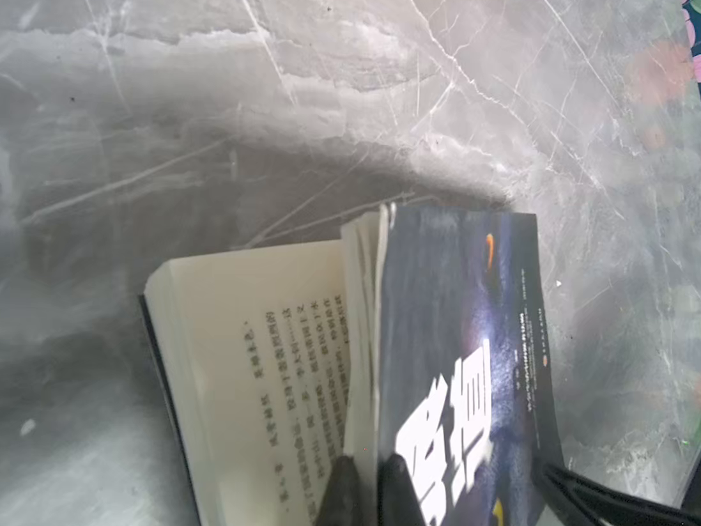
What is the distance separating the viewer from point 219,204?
0.16m

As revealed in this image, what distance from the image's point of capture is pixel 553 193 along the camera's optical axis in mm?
298

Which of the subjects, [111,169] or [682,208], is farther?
[682,208]

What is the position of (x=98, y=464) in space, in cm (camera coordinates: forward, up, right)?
(13.6, -5.6, -7.5)

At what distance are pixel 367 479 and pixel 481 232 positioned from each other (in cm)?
10.8

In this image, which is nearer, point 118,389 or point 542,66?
point 118,389

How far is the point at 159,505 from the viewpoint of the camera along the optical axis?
0.14 m

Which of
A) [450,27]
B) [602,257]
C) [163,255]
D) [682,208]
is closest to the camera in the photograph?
[163,255]

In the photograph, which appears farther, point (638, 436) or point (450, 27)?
point (638, 436)

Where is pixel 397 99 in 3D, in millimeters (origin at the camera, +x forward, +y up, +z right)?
(214, 79, 24)

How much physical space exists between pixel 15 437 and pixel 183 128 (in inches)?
3.90

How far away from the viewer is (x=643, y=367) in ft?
1.20

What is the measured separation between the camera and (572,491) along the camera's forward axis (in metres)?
0.17

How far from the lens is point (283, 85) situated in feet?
0.58

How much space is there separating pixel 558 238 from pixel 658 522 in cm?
17.3

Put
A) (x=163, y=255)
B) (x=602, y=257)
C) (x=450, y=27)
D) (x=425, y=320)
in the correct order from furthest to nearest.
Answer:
(x=602, y=257) → (x=450, y=27) → (x=163, y=255) → (x=425, y=320)

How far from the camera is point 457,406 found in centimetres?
14.3

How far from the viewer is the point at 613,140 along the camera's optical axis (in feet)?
1.19

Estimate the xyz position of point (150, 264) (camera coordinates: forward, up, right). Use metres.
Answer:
(0.146, 0.000, -0.066)

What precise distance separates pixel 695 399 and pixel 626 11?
14.97 inches

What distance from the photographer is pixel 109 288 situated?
139 mm

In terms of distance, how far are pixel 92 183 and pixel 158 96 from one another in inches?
1.40

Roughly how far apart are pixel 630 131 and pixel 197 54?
402 millimetres
